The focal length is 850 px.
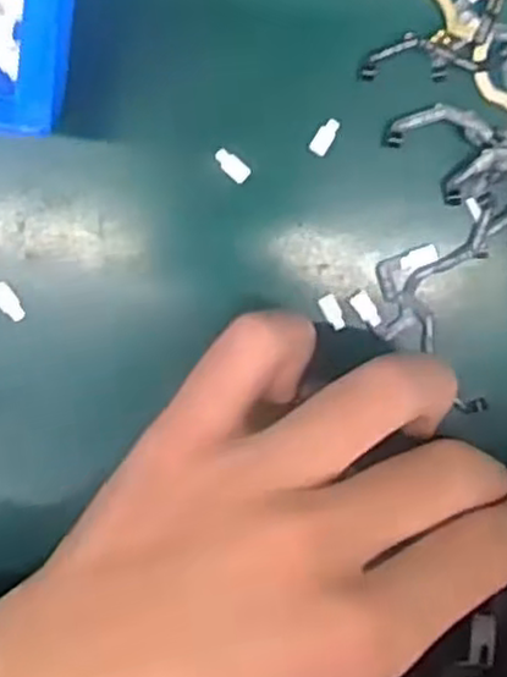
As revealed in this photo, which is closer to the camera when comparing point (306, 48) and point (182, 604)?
point (182, 604)

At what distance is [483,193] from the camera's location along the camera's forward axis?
24.4 cm

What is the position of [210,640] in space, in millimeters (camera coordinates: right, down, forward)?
(-9, 65, 190)

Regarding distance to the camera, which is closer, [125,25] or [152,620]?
[152,620]

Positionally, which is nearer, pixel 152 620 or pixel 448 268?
pixel 152 620

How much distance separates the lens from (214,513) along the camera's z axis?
20.1 cm

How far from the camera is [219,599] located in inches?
7.52

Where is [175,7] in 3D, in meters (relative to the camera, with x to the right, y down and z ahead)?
(-0.021, -0.089, 0.224)

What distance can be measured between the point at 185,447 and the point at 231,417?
14mm

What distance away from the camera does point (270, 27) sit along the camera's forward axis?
0.228 metres

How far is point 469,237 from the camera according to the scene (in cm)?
24.6

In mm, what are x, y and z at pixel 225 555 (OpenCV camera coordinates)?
(-6, 49, 195)

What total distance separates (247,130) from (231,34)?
26mm

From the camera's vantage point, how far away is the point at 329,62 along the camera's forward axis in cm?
23.3

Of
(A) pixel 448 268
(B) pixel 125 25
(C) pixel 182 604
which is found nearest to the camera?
(C) pixel 182 604

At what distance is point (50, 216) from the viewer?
23.5 centimetres

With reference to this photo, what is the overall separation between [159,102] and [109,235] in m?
0.039

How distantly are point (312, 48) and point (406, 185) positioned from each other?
47 millimetres

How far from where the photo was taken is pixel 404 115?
0.238 meters

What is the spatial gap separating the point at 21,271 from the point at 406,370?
0.358 ft

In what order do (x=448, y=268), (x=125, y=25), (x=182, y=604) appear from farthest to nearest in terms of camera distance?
(x=448, y=268) → (x=125, y=25) → (x=182, y=604)

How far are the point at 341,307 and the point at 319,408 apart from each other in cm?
5.0

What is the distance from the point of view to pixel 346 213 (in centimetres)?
24.2
